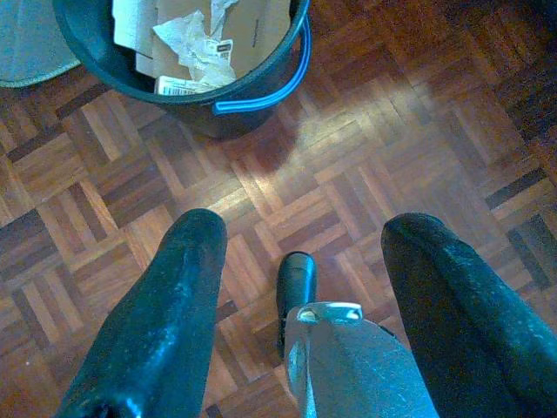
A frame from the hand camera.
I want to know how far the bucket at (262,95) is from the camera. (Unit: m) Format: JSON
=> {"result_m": 0.445}
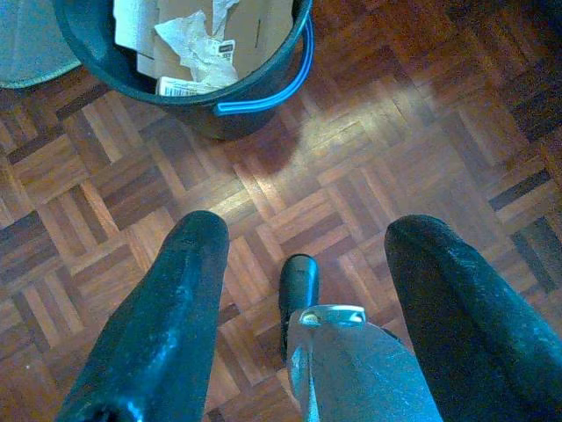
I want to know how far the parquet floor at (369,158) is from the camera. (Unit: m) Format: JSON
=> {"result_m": 0.656}
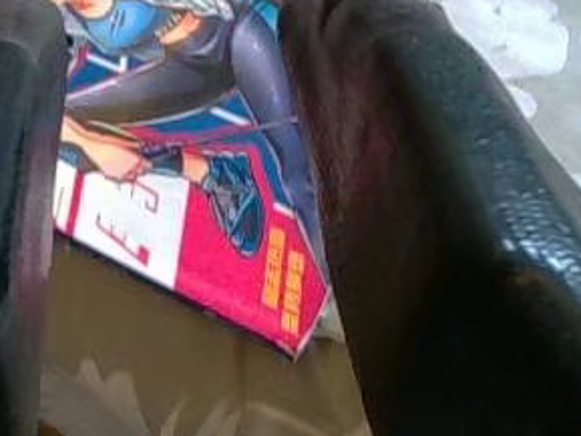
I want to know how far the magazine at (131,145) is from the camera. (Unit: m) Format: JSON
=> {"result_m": 0.312}
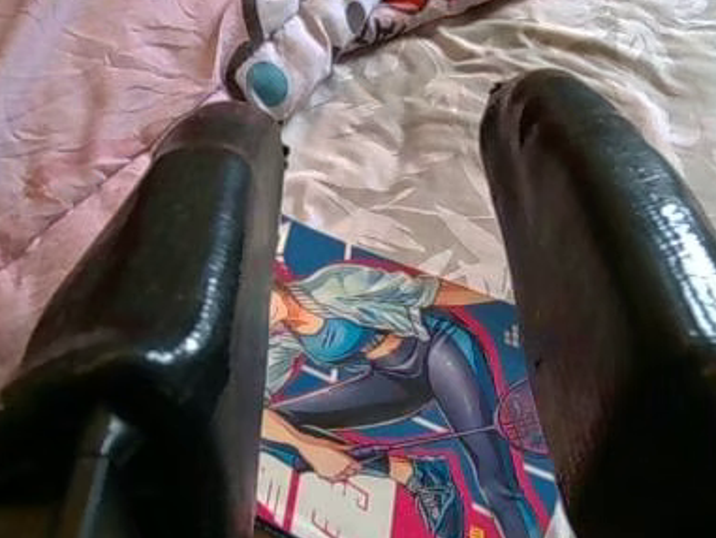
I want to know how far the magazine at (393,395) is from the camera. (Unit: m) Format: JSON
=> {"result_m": 0.350}
